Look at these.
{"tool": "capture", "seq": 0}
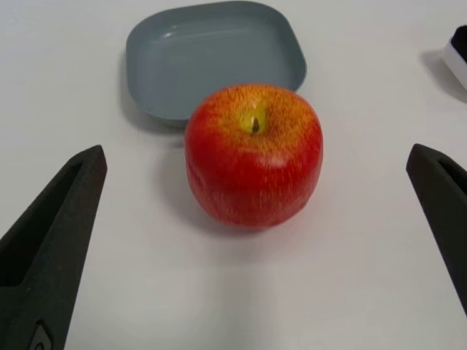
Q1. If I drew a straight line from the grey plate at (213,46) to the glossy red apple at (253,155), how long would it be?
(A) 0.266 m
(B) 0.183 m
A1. (B) 0.183 m

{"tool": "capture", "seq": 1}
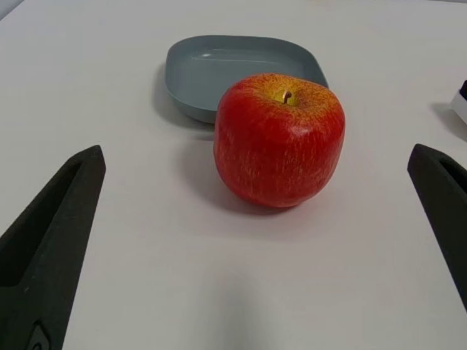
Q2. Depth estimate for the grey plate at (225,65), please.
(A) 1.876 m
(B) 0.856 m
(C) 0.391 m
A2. (C) 0.391 m

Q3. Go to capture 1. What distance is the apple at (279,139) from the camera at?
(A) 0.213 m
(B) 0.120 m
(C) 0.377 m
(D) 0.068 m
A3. (A) 0.213 m

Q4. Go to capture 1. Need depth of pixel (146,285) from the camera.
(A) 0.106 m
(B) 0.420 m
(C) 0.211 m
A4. (C) 0.211 m

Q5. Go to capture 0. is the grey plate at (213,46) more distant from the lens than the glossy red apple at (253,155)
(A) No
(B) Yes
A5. (B) Yes

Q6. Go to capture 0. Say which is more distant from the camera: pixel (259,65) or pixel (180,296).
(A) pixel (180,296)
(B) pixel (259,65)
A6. (B) pixel (259,65)

